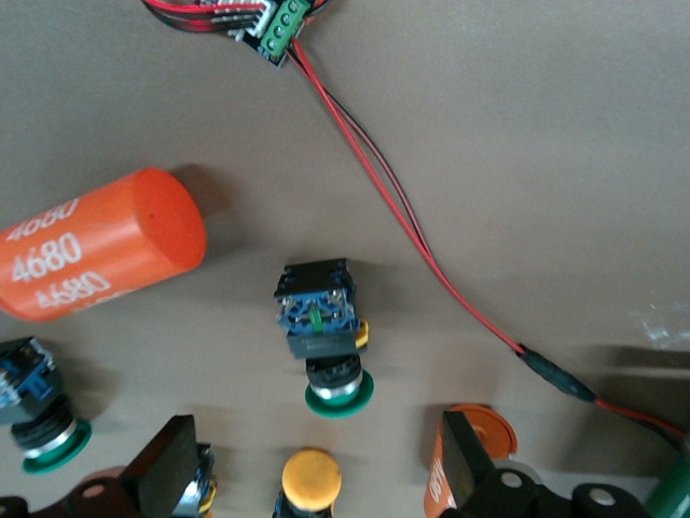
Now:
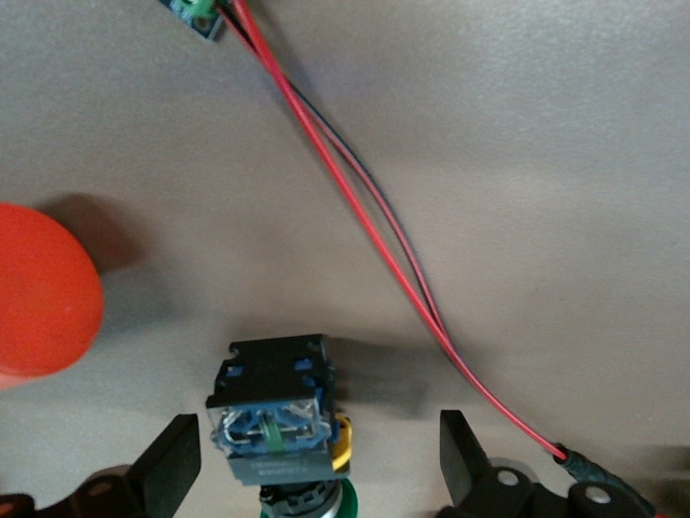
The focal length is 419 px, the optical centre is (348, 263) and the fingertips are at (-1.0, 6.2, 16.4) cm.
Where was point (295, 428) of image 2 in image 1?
[331, 313]
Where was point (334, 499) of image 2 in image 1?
[357, 374]
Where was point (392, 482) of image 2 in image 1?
[399, 378]
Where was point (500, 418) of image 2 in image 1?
[472, 319]
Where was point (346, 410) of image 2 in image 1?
[364, 316]
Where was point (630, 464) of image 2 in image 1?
[575, 361]
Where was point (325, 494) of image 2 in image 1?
[350, 368]
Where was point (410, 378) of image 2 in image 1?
[407, 290]
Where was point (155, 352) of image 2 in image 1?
[236, 270]
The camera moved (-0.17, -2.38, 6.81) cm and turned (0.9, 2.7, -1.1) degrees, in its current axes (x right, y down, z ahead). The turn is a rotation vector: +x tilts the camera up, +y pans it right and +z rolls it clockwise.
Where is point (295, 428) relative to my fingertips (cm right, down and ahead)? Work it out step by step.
Match in image 1: (331, 313)
Lens distortion: small
Without the rotation = (331, 313) rotated by (-0.9, -2.7, 1.1) degrees = (310, 319)
Disparity in y = 319 - 428 = -109 px
Pixels from centre = 319 - 263 = 56 px
Depth = (focal length * move down - pixels from centre * move ahead) / disparity = (419 * (-2.38) - 56 * 6.81) / (-109) = (-997.22 - 381.36) / (-109) = -1378.58 / (-109) = 12.6 cm
Right of the camera = (x - centre x) * depth / focal length = (295 - 348) * 12.6 / 419 = -1.6 cm
Down from the camera = (y - centre y) * depth / focal length = (428 - 263) * 12.6 / 419 = 5.0 cm
Offset = (right, down, depth) - fingertips = (-1.6, 5.0, 12.6) - (-1.0, 6.2, 16.4) = (-0.6, -1.2, -3.8) cm
Between the fingers? maybe
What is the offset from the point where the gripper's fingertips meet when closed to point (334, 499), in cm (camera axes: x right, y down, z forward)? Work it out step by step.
Match in image 1: (357, 374)
Lens distortion: small
Without the rotation = (357, 374) rotated by (-0.9, -2.7, 1.1) degrees = (335, 381)
Disparity in y = 381 - 499 = -118 px
Pixels from centre = 381 - 263 = 118 px
Depth = (focal length * move down - pixels from centre * move ahead) / disparity = (419 * (-2.38) - 118 * 6.81) / (-118) = (-997.22 - 803.58) / (-118) = -1800.8 / (-118) = 15.3 cm
Right of the camera = (x - centre x) * depth / focal length = (334 - 348) * 15.3 / 419 = -0.5 cm
Down from the camera = (y - centre y) * depth / focal length = (499 - 263) * 15.3 / 419 = 8.6 cm
Offset = (right, down, depth) - fingertips = (-0.5, 8.6, 15.3) - (-1.0, 6.2, 16.4) = (0.5, 2.4, -1.1) cm
Between the fingers? no
